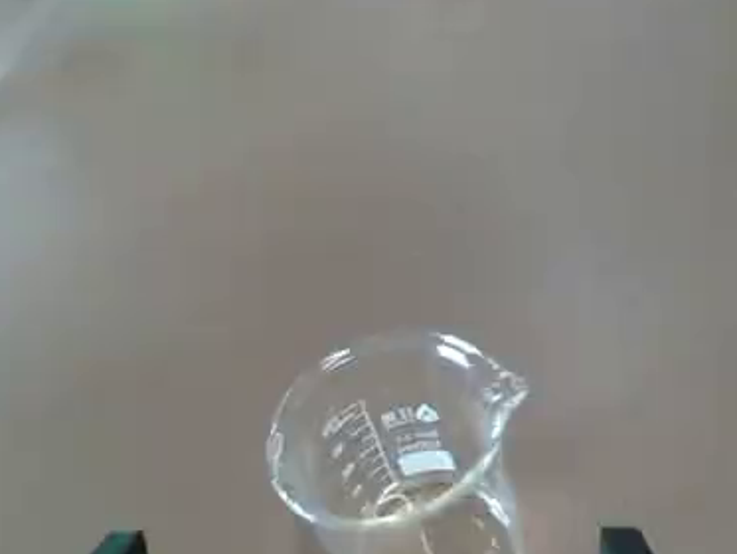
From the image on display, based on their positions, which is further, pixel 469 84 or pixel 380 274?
pixel 469 84

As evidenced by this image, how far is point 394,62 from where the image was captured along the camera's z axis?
0.494 meters

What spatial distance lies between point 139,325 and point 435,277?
0.138 meters

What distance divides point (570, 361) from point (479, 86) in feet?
0.725

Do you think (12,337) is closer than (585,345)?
No

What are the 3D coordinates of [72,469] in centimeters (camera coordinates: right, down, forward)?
(-11.3, 7.4, 30.1)

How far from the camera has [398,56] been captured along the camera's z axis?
19.70 inches

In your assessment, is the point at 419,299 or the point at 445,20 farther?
the point at 445,20

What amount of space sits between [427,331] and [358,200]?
0.104 meters

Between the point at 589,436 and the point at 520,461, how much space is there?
2.5 cm

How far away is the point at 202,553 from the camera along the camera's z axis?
0.260 metres

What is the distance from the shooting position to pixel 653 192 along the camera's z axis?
33.6cm

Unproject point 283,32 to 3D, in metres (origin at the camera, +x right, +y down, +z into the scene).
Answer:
(-0.063, -0.182, 0.574)

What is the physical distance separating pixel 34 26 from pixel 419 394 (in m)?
0.653

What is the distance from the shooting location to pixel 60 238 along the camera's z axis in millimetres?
431

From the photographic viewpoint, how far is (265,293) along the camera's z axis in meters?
0.352

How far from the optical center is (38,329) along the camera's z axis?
37.4 centimetres

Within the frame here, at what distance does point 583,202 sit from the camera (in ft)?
1.126

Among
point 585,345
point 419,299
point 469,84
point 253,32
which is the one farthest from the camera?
point 253,32

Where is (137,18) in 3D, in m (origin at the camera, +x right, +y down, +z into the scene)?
(-0.200, -0.225, 0.675)

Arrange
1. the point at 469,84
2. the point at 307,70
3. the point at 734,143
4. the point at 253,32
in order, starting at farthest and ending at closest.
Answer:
1. the point at 253,32
2. the point at 307,70
3. the point at 469,84
4. the point at 734,143

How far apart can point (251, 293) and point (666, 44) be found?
0.276m

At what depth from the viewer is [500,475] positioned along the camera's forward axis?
243 millimetres
